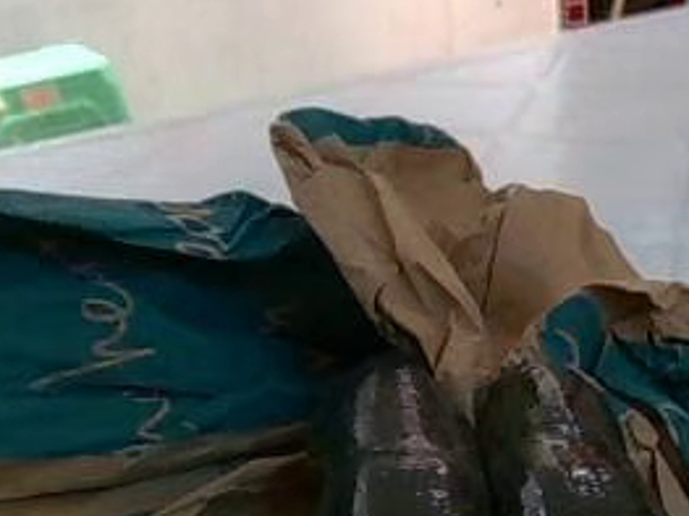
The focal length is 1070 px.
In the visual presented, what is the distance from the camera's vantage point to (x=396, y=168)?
0.439 feet

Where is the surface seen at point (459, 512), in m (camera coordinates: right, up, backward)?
(0.008, -0.017, -0.070)

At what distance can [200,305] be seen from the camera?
0.390ft

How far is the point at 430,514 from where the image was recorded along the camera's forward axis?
6.9 cm

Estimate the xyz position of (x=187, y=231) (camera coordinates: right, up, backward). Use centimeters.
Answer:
(-1.8, 0.3, -12.0)

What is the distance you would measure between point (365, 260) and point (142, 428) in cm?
2.9

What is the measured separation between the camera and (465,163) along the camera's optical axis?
0.143m

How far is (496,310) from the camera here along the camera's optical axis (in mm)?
133

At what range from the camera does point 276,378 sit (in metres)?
0.117

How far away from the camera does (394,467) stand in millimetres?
72

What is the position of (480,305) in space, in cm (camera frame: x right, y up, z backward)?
(1.7, -0.6, -13.4)

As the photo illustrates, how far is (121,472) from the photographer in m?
0.106

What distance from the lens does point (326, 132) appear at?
0.416ft
